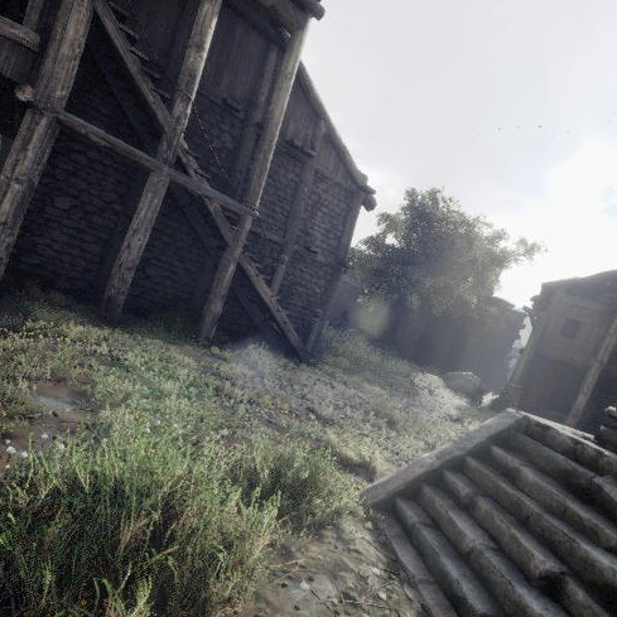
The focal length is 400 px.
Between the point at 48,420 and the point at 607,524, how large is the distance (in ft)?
17.3

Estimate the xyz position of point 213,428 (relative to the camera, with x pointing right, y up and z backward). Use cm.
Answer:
(-121, -154, -510)

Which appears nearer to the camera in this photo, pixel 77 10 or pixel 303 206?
pixel 77 10

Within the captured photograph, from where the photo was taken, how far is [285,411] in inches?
274

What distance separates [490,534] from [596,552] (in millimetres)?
890

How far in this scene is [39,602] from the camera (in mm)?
1978

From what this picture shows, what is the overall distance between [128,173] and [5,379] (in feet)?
27.4

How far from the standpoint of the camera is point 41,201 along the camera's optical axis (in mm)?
10343

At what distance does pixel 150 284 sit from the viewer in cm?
1213

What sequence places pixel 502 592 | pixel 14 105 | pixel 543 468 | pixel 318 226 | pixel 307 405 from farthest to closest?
pixel 318 226 → pixel 14 105 → pixel 307 405 → pixel 543 468 → pixel 502 592

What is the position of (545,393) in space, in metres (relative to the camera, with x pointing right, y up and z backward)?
(12.99, -4.66, -21.43)

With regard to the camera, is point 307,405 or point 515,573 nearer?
point 515,573

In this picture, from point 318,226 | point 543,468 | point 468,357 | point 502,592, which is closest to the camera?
point 502,592

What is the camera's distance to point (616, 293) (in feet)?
60.6

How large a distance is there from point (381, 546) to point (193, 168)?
9.17 m

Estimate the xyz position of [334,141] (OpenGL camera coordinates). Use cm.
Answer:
(95, 580, -1463)

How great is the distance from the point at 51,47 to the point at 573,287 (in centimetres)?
2184

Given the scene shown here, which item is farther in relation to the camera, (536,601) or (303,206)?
(303,206)

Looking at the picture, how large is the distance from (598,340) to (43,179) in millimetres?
22638

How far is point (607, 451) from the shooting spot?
389 cm

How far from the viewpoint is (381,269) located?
86.6 feet

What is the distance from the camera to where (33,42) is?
8.22m

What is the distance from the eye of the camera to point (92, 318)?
8.99 metres
